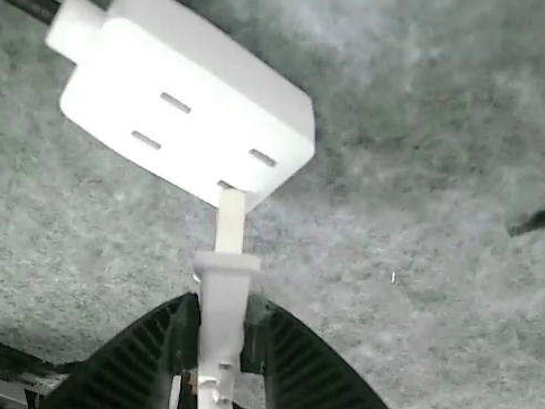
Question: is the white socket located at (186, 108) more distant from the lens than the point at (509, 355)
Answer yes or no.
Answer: no

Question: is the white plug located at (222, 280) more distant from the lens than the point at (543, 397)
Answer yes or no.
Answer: no

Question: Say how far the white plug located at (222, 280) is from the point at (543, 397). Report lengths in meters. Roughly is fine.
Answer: 0.18 meters

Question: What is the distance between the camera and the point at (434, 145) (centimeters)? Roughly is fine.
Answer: 13 centimeters

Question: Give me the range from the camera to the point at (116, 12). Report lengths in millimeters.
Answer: 93 millimeters

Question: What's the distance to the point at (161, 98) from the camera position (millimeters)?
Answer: 103 millimeters

